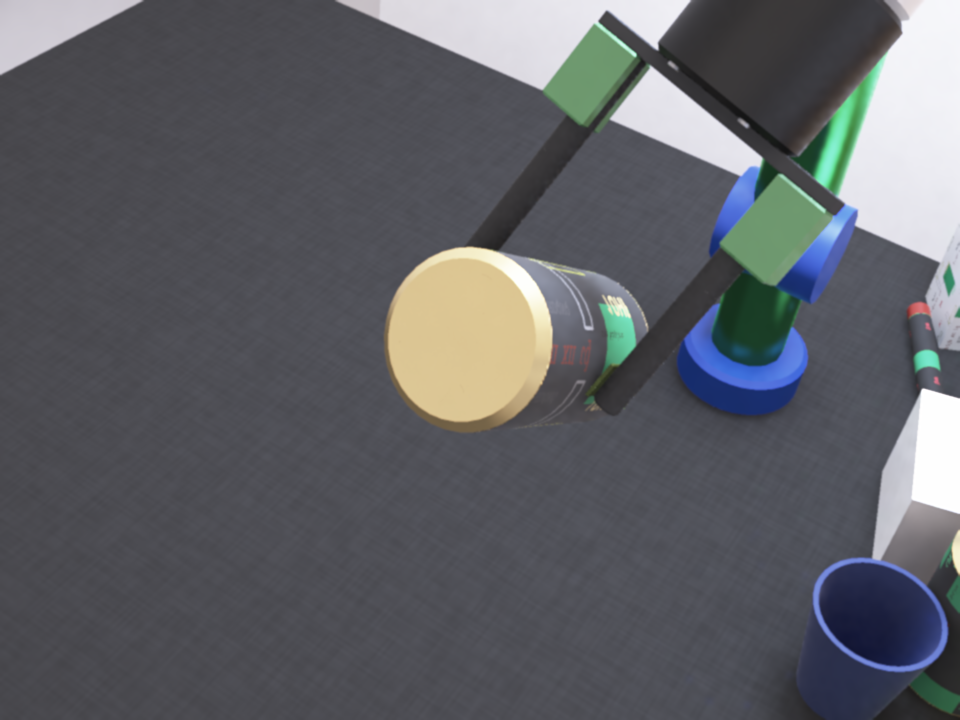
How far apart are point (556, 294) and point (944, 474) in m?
0.445

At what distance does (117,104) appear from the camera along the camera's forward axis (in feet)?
3.765

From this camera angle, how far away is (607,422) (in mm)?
924

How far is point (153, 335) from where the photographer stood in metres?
0.943

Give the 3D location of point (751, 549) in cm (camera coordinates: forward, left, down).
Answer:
(85.3, -18.2, 12.7)

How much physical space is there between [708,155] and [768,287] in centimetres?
69.0

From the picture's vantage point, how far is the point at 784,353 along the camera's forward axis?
0.944 metres

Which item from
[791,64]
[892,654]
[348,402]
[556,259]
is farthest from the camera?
[556,259]

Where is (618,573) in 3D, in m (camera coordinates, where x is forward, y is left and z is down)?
(0.829, -0.090, 0.139)

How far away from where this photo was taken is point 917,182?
140.3 centimetres

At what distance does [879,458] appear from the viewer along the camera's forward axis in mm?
925

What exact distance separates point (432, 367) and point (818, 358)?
2.001 ft

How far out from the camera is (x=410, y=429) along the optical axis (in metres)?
0.901

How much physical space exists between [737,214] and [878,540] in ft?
0.782

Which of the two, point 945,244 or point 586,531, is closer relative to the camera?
point 586,531

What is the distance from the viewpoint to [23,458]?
0.849 metres

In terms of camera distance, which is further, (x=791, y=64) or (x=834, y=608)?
(x=834, y=608)
